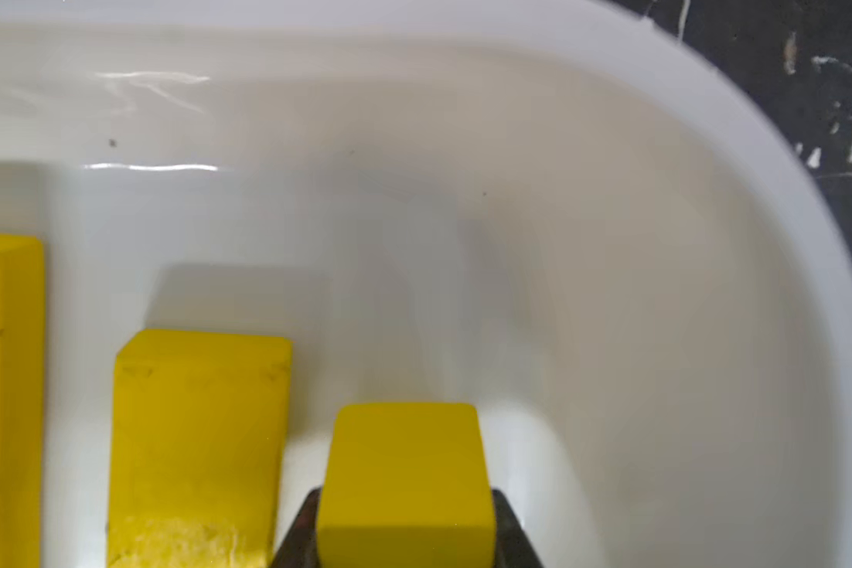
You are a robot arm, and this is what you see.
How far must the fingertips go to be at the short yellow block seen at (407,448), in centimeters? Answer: 1.9cm
